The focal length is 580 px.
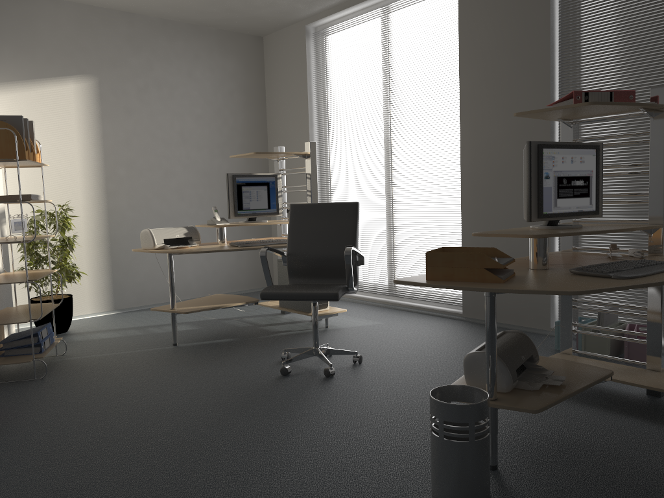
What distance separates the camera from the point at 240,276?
6.72 meters

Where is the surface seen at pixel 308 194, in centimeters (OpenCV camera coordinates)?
(-21, -47, 500)

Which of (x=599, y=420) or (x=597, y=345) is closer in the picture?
(x=599, y=420)

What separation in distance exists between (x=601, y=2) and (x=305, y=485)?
3643 millimetres

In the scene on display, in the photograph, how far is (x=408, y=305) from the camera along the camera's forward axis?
5392 mm

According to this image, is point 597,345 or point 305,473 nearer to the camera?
point 305,473

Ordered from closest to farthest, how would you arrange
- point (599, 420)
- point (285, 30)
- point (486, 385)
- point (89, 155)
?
point (486, 385), point (599, 420), point (89, 155), point (285, 30)

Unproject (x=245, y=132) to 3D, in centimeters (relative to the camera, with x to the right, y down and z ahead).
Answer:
(-100, -135, 667)

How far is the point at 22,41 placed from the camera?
5.13 metres

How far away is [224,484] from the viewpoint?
2.20 m

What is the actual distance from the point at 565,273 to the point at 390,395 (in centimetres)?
121

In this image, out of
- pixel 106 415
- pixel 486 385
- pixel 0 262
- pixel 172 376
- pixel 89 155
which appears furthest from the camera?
pixel 89 155

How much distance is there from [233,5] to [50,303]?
333 centimetres

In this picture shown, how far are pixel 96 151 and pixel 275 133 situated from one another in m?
2.04

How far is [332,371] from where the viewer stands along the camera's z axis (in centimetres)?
346

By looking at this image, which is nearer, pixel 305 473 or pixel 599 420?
pixel 305 473

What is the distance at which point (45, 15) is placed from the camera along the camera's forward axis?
5.24 meters

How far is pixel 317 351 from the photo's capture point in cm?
367

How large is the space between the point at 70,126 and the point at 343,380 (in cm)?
378

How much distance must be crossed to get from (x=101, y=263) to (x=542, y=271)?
14.8 feet

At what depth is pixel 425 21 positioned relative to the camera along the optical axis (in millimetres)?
5018

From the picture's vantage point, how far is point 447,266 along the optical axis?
7.50 feet

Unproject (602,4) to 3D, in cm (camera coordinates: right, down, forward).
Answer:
(183, -165, 389)
